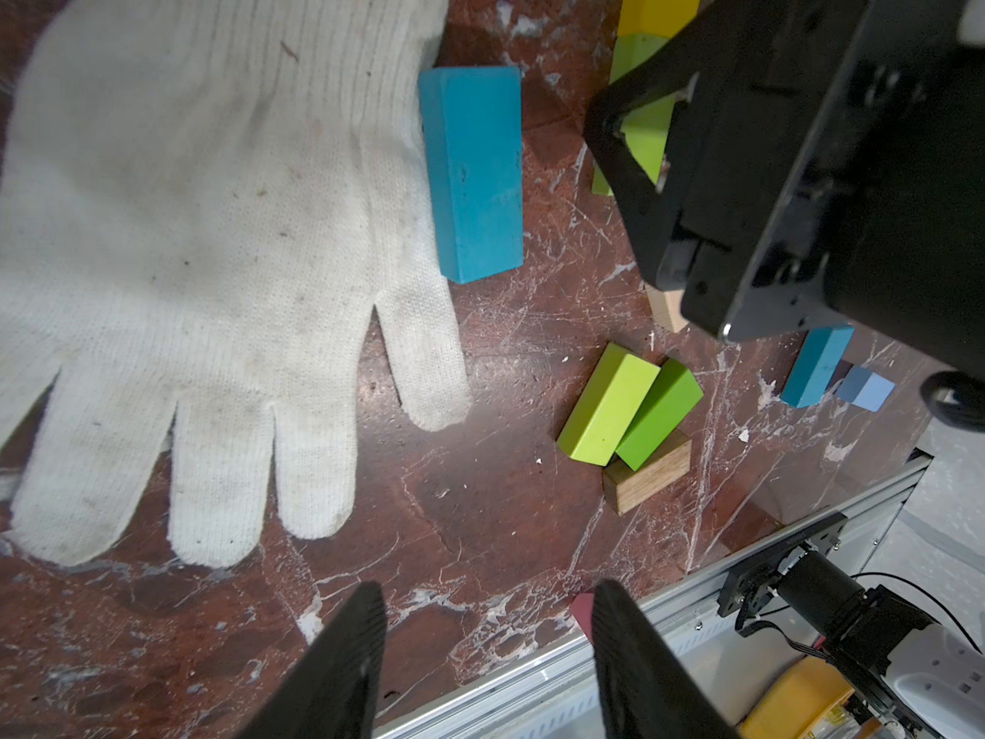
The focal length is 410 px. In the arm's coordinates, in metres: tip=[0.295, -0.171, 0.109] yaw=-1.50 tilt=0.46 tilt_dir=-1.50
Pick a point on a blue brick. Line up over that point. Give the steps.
Blue brick: at (867, 388)
Spot straight below the gripper: (385, 396)
Gap right in the picture ≈ 0.397 m
Gap up in the picture ≈ -0.088 m
Picture right, in the arm's axes = (cos(yaw), sin(yaw)) = (cos(-1.50), sin(-1.50)) = (0.071, -0.997)
Picture up, in the arm's axes = (-sin(yaw), cos(yaw)) = (0.997, 0.071)
Move = gap right · picture right + gap up · picture up = 0.397 · (0.071, -0.997) + (-0.088) · (0.997, 0.071) = (-0.060, -0.402) m
Goal = tip + move = (0.295, -0.171) + (-0.060, -0.402) = (0.235, -0.573) m
Length of the move = √((-0.060)² + (-0.402)²) = 0.406 m
Lined up already (within 0.02 m)? 0.406 ≥ 0.02, so no
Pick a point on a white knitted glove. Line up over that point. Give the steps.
White knitted glove: at (210, 222)
Spot straight below the gripper: (385, 396)
Gap right in the picture ≈ -0.044 m
Gap up in the picture ≈ 0.069 m
Picture right, in the arm's axes = (cos(yaw), sin(yaw)) = (cos(-1.50), sin(-1.50)) = (0.071, -0.997)
Picture up, in the arm's axes = (-sin(yaw), cos(yaw)) = (0.997, 0.071)
Move = gap right · picture right + gap up · picture up = -0.044 · (0.071, -0.997) + 0.069 · (0.997, 0.071) = (0.066, 0.049) m
Goal = tip + move = (0.295, -0.171) + (0.066, 0.049) = (0.361, -0.122) m
Length of the move = √(0.066² + 0.049²) = 0.082 m
Lined up already (within 0.02 m)? 0.082 ≥ 0.02, so no
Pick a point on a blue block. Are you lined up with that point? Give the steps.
Blue block: at (468, 96)
Spot straight below the gripper: (385, 396)
Gap right in the picture ≈ 0.032 m
Gap up in the picture ≈ 0.100 m
Picture right, in the arm's axes = (cos(yaw), sin(yaw)) = (cos(-1.50), sin(-1.50)) = (0.071, -0.997)
Picture up, in the arm's axes = (-sin(yaw), cos(yaw)) = (0.997, 0.071)
Move = gap right · picture right + gap up · picture up = 0.032 · (0.071, -0.997) + 0.100 · (0.997, 0.071) = (0.102, -0.025) m
Goal = tip + move = (0.295, -0.171) + (0.102, -0.025) = (0.397, -0.196) m
Length of the move = √(0.102² + (-0.025)²) = 0.105 m
Lined up (within 0.02 m)? 0.105 ≥ 0.02, so no
